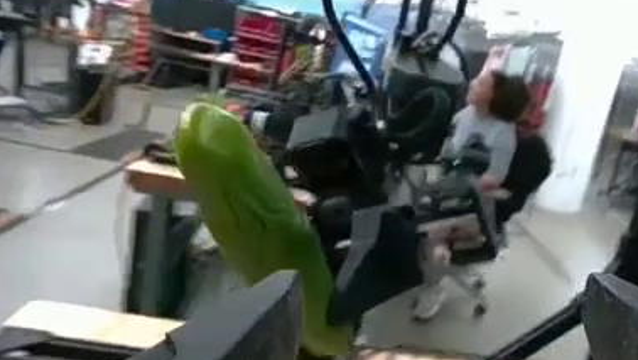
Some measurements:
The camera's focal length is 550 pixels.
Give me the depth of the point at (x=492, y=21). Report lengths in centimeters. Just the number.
482.0
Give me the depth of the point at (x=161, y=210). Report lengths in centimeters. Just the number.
193.1
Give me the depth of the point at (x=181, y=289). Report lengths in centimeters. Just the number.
230.4
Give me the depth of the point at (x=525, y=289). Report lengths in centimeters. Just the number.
339.5
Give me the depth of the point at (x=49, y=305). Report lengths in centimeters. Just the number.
82.1
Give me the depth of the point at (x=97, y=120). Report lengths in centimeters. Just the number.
566.7
